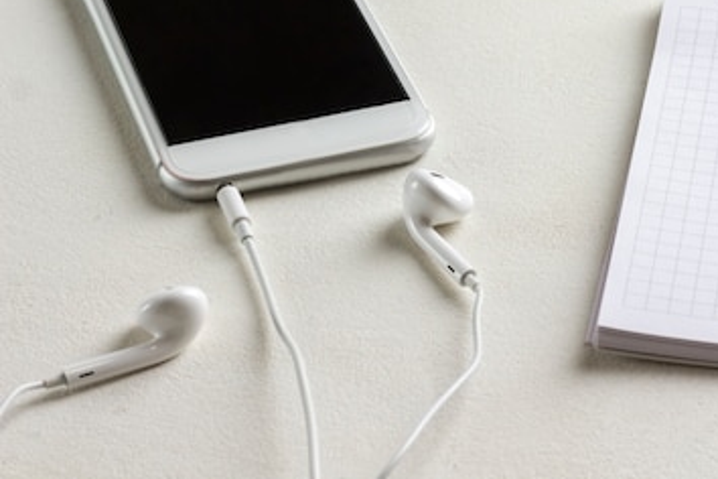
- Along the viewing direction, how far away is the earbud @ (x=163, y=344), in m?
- Looks like 0.572 meters.
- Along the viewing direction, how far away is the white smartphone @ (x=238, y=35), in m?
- Looks like 0.641 meters.
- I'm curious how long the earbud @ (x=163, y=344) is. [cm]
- I'd put the earbud @ (x=163, y=344) at 4.0 centimeters.
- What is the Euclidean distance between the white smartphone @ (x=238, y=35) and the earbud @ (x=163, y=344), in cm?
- ~9.9 centimeters
